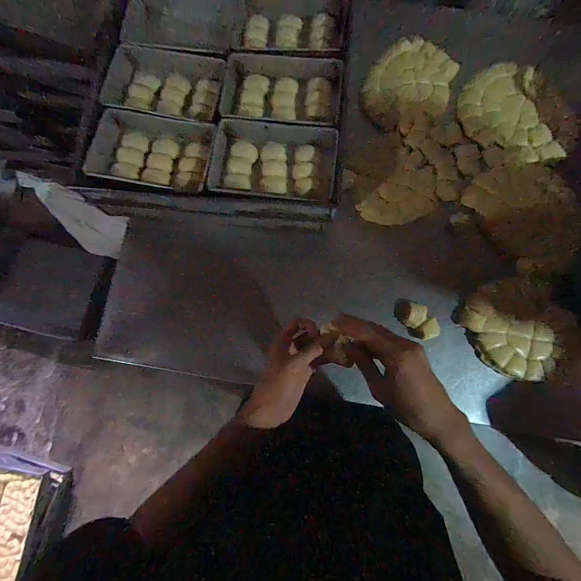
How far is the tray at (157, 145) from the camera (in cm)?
51.0
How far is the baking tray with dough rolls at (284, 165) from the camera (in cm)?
50.3
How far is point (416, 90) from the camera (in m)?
0.58
